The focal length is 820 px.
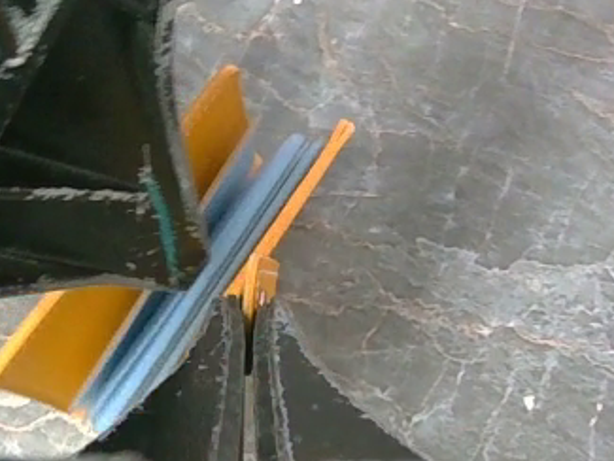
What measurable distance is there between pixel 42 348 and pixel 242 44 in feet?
0.49

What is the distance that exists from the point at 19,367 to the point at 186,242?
5.8 centimetres

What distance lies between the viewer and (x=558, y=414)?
0.25m

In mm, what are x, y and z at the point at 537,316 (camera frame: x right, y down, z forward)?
(72, 27, 261)

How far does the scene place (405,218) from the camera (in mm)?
276

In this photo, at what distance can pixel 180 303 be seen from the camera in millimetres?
204

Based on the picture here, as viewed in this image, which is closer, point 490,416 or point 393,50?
point 490,416

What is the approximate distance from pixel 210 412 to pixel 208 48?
23.2cm

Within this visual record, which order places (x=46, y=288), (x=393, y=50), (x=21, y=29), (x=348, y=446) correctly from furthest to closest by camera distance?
1. (x=393, y=50)
2. (x=46, y=288)
3. (x=21, y=29)
4. (x=348, y=446)

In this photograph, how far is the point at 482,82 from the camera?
0.953 feet

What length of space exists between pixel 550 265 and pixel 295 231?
0.08 metres

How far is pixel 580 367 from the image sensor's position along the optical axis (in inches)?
10.03

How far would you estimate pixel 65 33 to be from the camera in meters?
0.13

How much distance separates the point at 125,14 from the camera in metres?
0.13

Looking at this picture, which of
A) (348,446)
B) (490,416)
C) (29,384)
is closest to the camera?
(348,446)

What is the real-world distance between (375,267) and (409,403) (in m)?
0.04

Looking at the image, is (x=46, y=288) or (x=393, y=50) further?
(x=393, y=50)

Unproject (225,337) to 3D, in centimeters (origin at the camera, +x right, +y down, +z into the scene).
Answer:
(-1.2, 1.6, 12.1)

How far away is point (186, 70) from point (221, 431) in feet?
0.77

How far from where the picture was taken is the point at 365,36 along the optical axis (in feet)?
0.98

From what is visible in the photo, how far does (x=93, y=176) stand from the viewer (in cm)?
15.6

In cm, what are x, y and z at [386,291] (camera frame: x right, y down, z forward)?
(2.5, 2.0, 26.7)

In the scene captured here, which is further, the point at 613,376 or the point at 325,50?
the point at 325,50
